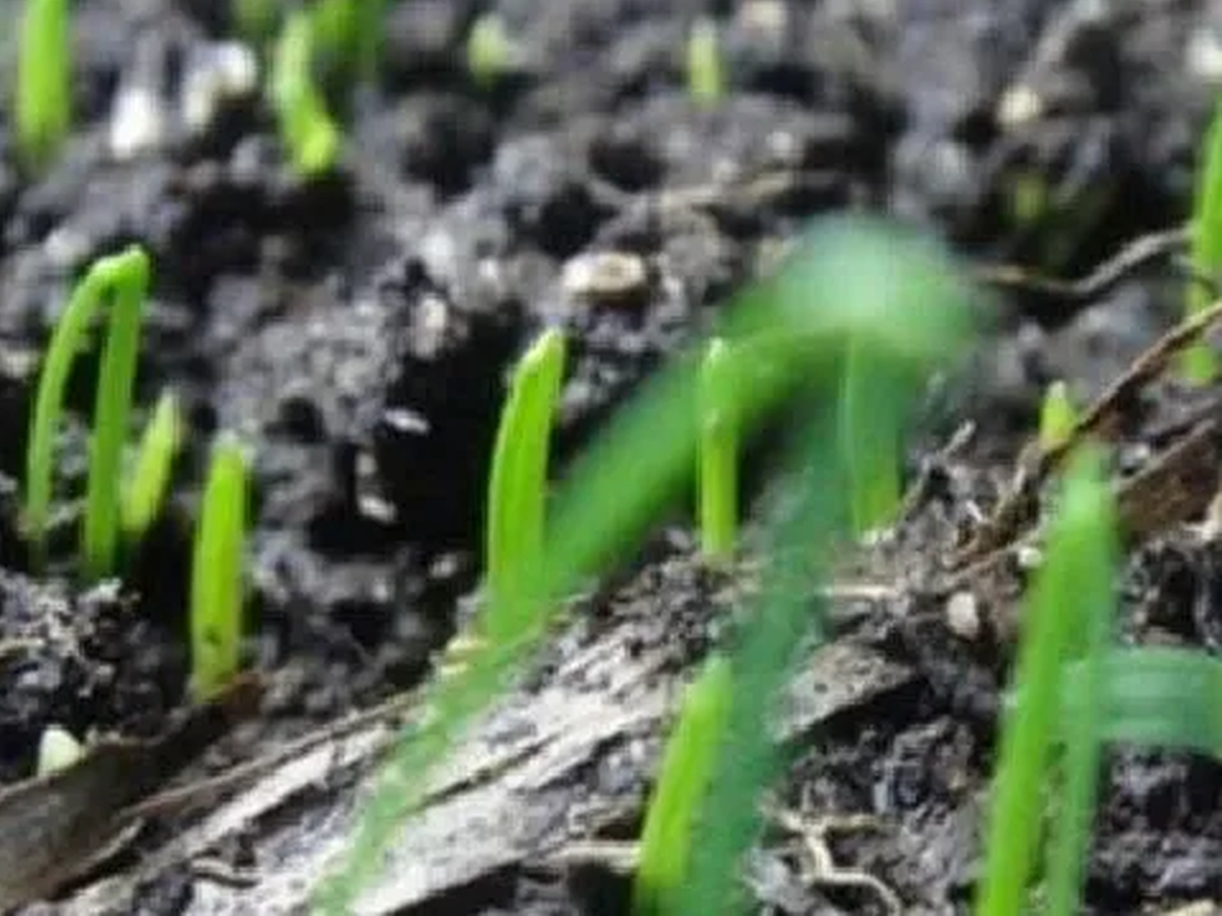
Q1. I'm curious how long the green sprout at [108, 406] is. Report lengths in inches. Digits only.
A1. 0.8

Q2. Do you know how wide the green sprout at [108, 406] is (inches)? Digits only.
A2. 0.2

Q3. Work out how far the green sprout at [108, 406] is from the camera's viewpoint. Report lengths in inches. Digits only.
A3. 11.2

